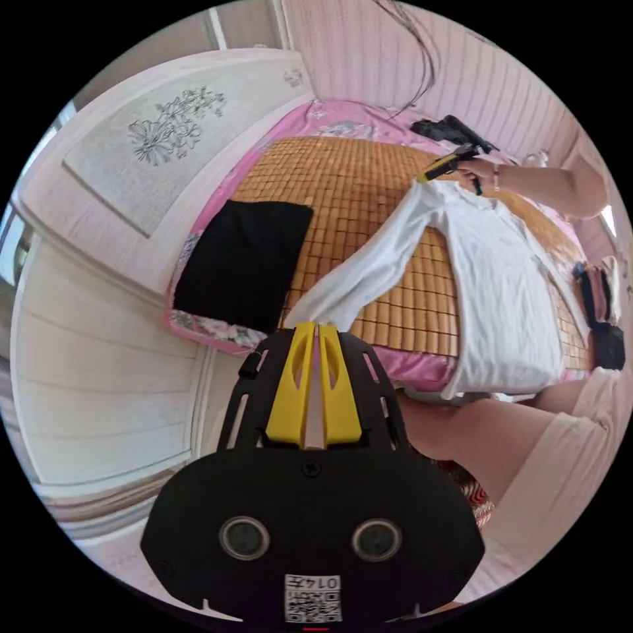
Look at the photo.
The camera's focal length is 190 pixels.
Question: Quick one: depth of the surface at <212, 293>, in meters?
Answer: ~0.393 m.

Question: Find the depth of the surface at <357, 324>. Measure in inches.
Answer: ~15.7 in.

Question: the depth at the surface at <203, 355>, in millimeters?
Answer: ~1026 mm.

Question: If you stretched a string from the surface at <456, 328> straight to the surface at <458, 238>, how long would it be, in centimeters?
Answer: ~29.3 cm.

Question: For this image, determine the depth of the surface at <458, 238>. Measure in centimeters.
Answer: ~43.3 cm.

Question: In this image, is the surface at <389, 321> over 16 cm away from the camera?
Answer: Yes.

